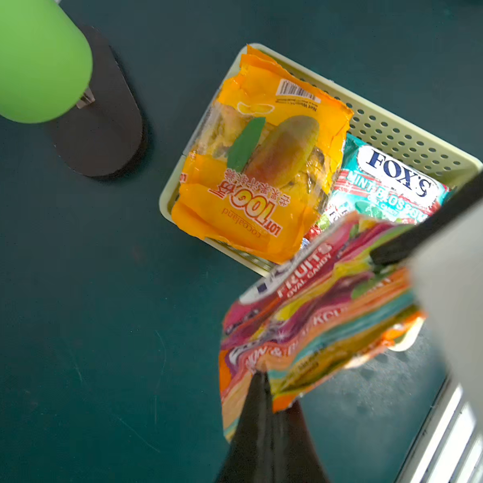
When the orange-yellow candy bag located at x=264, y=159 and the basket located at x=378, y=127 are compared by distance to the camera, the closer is the orange-yellow candy bag.
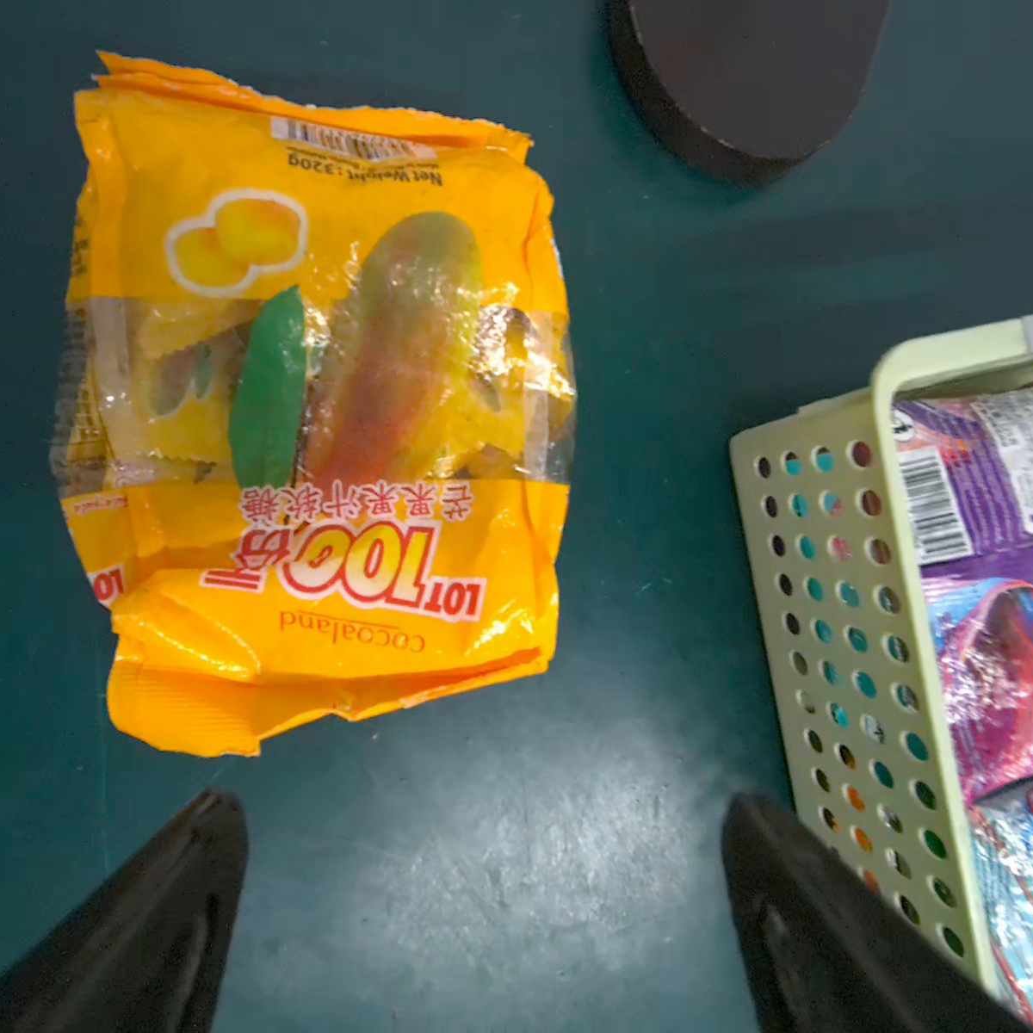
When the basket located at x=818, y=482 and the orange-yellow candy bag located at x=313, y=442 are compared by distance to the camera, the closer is the orange-yellow candy bag.
